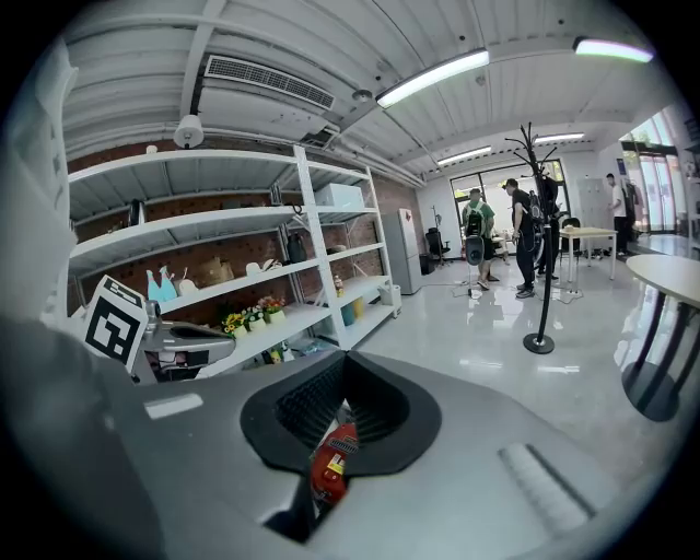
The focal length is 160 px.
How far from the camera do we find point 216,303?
122.6 centimetres

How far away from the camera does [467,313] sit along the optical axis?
5.707ft

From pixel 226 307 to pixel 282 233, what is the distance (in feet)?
2.971

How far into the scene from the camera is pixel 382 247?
1925 mm

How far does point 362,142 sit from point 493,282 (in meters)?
3.339

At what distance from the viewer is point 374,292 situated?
110.74 inches

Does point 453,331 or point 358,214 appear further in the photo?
point 358,214

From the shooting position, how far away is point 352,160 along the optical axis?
7.566 feet

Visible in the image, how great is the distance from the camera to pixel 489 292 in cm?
203.5

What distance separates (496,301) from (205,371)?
2.948 metres

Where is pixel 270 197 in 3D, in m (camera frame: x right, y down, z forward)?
(-0.821, -0.858, 1.539)

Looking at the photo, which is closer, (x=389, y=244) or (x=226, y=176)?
(x=226, y=176)

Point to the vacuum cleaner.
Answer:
[333, 458]

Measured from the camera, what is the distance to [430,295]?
253.6 centimetres

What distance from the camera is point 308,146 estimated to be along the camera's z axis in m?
1.770

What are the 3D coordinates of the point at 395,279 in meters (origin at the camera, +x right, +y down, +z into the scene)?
(0.811, 0.004, 2.843)

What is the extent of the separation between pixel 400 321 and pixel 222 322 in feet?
6.176

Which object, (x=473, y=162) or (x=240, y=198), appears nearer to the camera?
(x=240, y=198)
